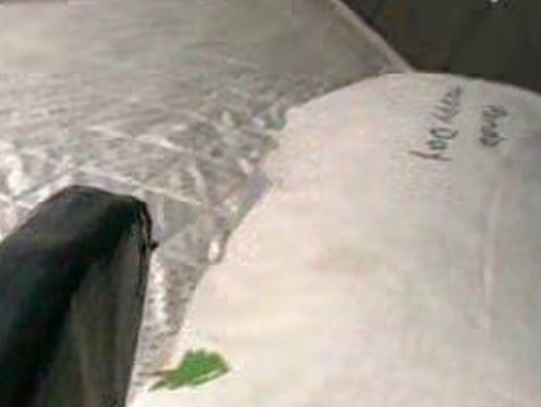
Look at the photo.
When you look at this picture and think about how far things are from the camera, which would you say is nearer, the spot at (214, 320) or the spot at (188, 168)? -> the spot at (214, 320)
How far away does the spot at (32, 340) sit from the point where this was shot? No need to be exact. -> 7 cm
Say the depth of the spot at (70, 126). No need to be exact. -> 105 cm
For this photo, is the spot at (376, 162) or the spot at (76, 318) closer to the camera? -> the spot at (76, 318)
